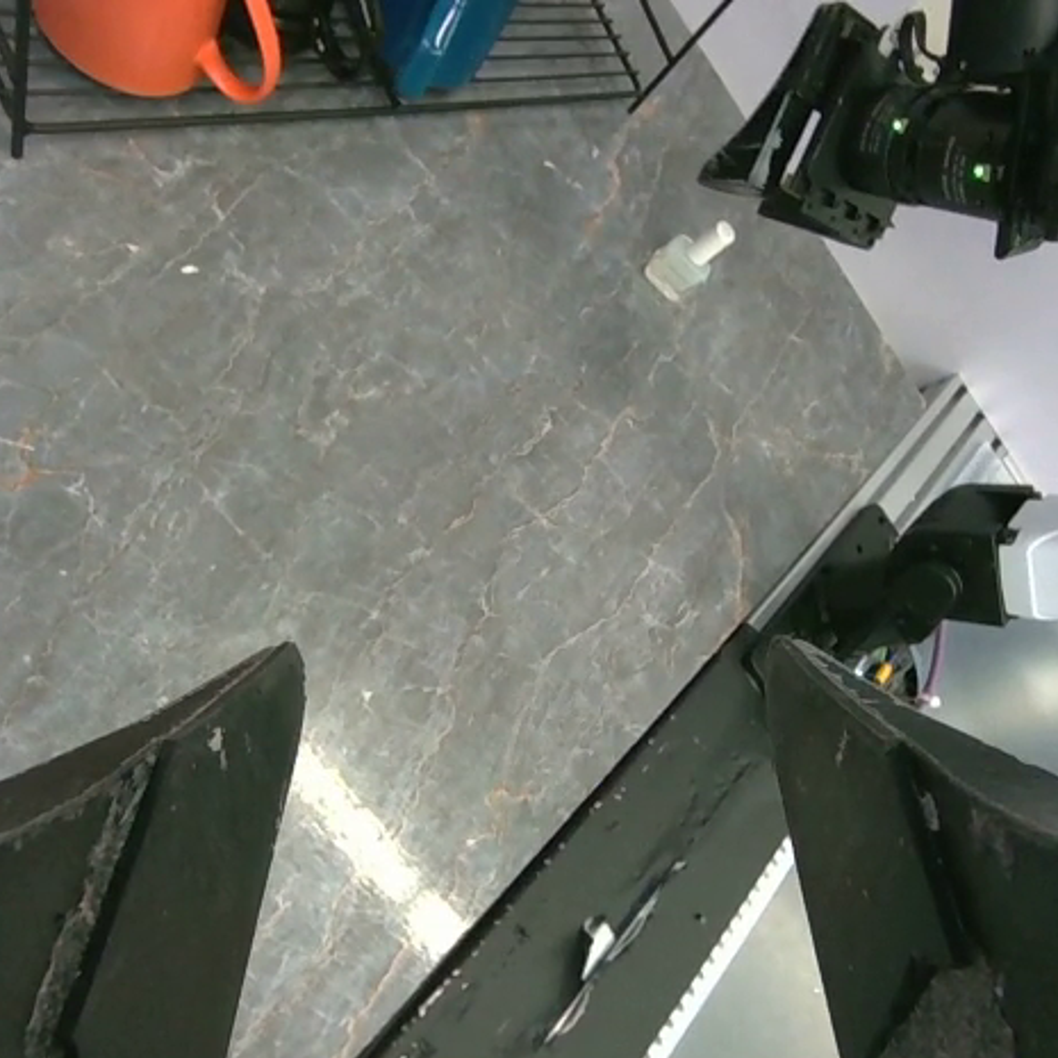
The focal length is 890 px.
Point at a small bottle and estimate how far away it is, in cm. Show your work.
Pixel: (679, 267)
Edges: (656, 285), (731, 226)
Apparent size = sqrt((731 - 656)^2 + (285 - 226)^2) = 95 px
Physical size: about 6.4 cm
Distance from the camera = focal length * physical size / apparent size = 890 * 6.4 / 95 = 60.0 cm
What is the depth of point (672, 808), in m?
0.525
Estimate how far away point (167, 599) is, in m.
0.407
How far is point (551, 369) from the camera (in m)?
0.561
